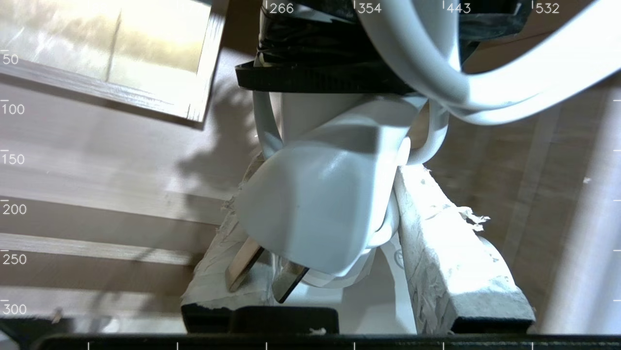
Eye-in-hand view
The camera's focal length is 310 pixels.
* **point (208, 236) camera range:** 48.2 cm.
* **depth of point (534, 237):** 35.2 cm.
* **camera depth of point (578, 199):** 34.5 cm.
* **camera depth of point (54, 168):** 43.0 cm.
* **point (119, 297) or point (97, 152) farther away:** Point (97, 152).
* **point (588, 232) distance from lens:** 34.5 cm.
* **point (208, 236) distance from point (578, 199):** 48.3 cm.
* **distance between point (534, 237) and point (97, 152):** 57.8 cm.
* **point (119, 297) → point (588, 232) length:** 51.4 cm.
